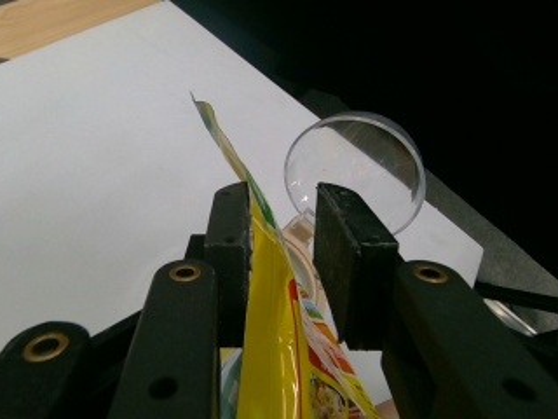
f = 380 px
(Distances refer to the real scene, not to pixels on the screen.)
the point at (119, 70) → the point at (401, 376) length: 407 millimetres
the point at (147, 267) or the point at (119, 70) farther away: the point at (119, 70)
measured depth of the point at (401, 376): 73 millimetres
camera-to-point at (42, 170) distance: 298 millimetres
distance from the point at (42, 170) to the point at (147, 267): 121 millimetres
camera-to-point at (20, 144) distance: 301 millimetres
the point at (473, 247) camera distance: 465 millimetres
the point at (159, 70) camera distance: 408 millimetres
